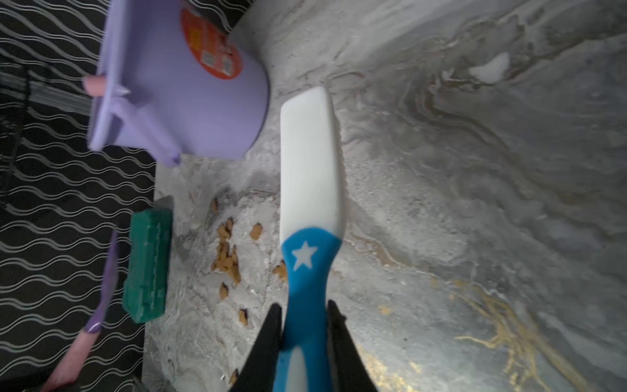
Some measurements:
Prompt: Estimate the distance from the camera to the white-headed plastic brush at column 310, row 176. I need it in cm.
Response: 10.9

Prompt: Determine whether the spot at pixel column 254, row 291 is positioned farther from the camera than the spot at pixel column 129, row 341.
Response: No.

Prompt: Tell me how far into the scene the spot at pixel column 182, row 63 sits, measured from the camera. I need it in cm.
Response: 23.0

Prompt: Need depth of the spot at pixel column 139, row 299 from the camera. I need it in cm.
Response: 49.5

